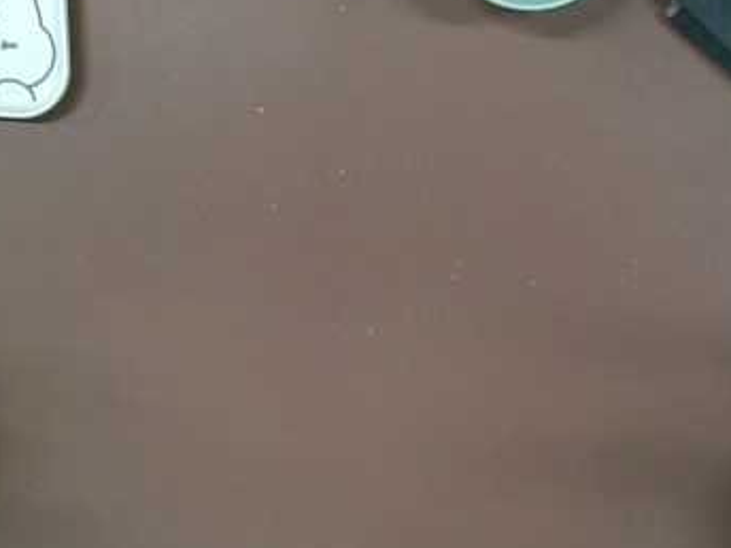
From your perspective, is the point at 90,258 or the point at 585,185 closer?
the point at 585,185

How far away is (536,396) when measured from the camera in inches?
22.76

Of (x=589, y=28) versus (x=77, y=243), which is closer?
(x=589, y=28)

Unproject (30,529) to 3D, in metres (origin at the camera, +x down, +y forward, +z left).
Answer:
(0.197, 0.631, 0.256)

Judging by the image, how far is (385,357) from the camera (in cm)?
58.1

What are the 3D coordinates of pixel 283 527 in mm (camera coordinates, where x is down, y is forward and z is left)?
(192, 613, 62)

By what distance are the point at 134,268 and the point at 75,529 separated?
8.39 inches

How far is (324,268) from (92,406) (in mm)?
200

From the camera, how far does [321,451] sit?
0.599m

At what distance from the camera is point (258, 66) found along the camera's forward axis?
0.549 m

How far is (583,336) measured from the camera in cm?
56.7

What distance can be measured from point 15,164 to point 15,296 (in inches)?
3.60

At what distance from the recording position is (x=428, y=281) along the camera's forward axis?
22.38 inches

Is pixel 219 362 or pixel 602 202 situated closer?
pixel 602 202

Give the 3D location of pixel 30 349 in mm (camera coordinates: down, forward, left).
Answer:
(55, 601, 238)

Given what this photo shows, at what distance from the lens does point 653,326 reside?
0.562 meters

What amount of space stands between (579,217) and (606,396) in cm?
13.0

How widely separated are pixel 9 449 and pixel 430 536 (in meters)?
0.320

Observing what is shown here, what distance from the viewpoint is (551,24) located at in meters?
0.530

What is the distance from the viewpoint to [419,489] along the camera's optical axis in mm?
599

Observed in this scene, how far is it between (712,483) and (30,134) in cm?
53.7
